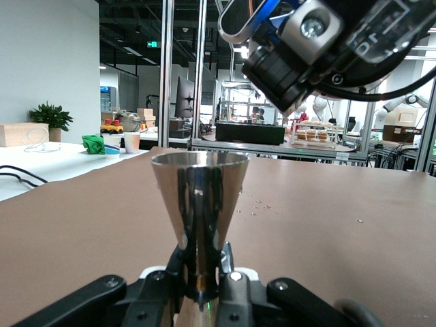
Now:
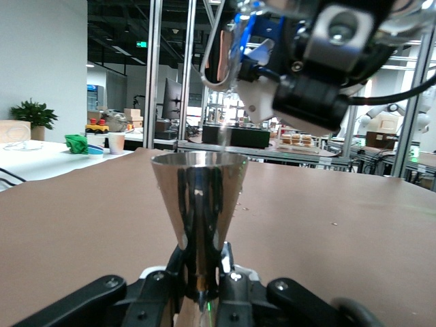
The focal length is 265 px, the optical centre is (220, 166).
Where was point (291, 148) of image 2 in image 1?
[307, 144]
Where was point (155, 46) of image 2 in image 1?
[168, 46]
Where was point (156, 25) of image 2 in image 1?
[168, 24]
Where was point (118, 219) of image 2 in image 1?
[140, 219]
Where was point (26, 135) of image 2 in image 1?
[45, 137]
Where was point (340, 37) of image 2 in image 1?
moved
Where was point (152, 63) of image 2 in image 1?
[165, 63]
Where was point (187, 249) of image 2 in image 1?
on the gripper
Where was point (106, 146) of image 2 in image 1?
[122, 145]
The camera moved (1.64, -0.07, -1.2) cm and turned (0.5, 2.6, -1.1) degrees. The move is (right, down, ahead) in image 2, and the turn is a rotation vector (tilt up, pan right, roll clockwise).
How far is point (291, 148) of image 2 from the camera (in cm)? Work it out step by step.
Same point in image 1: (307, 144)
Lens distortion: small
Without the rotation = (307, 144) rotated by (-0.5, -2.6, 1.1) degrees = (294, 148)
Parallax in x = 294 - 291 = 3 px, too small to triangulate
Depth by eye: about 205.2 cm
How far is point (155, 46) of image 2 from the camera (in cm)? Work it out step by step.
Same point in image 1: (168, 46)
Lens distortion: small
Without the rotation = (168, 46) rotated by (-0.5, -2.6, 1.1) degrees = (158, 47)
Parallax in x = 158 - 155 = 3 px, too small to triangulate
Depth by eye: about 117.5 cm
